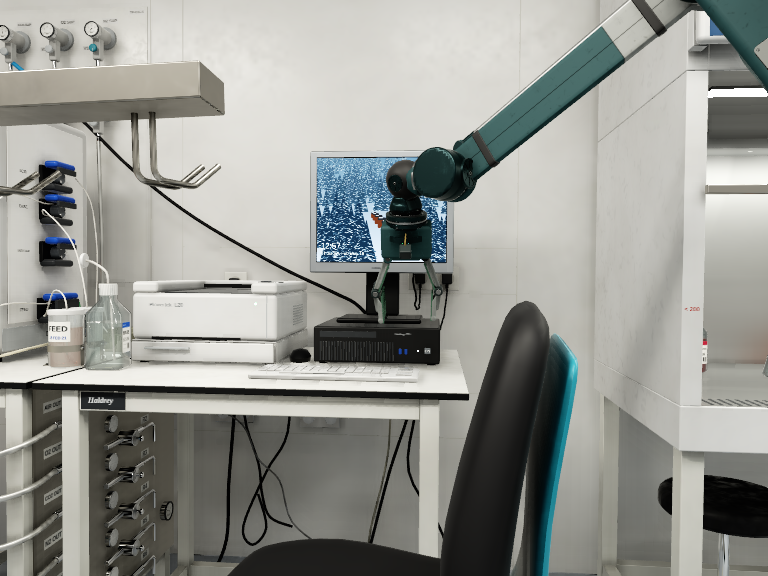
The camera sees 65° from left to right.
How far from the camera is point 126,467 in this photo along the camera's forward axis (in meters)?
1.736

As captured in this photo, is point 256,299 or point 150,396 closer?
point 150,396

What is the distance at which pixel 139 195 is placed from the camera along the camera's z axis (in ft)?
7.251

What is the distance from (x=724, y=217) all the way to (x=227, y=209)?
167.5 centimetres

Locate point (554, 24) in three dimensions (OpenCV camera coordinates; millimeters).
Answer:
(584, -902, 2073)

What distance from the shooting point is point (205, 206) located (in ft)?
7.198

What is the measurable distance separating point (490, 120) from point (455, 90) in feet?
3.286

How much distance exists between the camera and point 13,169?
1.603 metres

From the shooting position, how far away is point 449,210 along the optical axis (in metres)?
1.737

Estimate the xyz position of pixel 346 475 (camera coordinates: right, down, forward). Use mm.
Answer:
(-135, 673, 2173)

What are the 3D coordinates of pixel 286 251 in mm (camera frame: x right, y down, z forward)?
(-350, -131, 2172)

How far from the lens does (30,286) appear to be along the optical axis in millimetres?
1675

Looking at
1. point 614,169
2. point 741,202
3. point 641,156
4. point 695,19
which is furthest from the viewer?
point 741,202

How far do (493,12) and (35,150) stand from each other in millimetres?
1518

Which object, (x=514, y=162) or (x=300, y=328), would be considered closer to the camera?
(x=300, y=328)

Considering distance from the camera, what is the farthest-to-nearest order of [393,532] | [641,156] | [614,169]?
[393,532]
[614,169]
[641,156]

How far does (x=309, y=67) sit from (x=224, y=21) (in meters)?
0.354

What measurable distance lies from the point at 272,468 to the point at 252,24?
1597 mm

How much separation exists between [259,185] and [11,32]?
1028 millimetres

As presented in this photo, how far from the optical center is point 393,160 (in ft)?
5.729

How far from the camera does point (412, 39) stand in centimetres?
211.5

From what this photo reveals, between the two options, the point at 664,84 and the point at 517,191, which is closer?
the point at 664,84

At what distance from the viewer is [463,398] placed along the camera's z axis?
1.233 meters
